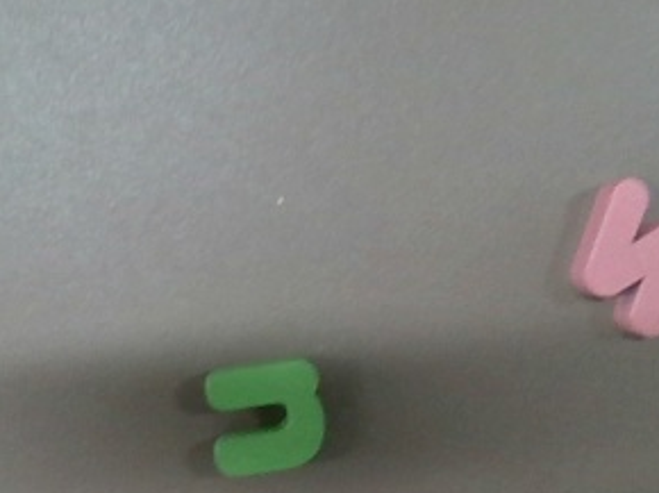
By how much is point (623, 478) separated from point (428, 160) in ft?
0.29

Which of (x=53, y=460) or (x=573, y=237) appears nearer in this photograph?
(x=53, y=460)

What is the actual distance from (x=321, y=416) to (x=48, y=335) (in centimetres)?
6.1

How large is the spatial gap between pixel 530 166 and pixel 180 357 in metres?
0.09

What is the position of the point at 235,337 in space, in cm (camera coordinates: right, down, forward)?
(-2.1, 2.0, 19.1)

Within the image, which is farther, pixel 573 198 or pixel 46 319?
pixel 573 198

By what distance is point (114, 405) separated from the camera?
7.29 inches

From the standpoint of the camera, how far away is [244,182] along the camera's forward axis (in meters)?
0.19

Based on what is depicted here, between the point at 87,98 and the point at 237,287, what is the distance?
0.165 feet

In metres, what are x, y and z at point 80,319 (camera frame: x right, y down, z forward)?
(-0.053, 0.015, 0.184)

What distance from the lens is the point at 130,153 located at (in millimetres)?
186

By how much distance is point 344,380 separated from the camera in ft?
0.64

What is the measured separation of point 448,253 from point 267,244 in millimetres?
40

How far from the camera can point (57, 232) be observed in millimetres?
183

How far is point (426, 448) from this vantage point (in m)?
0.20

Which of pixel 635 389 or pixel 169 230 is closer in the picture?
pixel 169 230

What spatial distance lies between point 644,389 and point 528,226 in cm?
4.8

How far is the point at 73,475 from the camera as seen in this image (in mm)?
183

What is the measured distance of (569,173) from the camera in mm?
205

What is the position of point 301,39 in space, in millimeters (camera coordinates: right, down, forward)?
(-7, -43, 193)

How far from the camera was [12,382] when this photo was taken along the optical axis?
181 mm
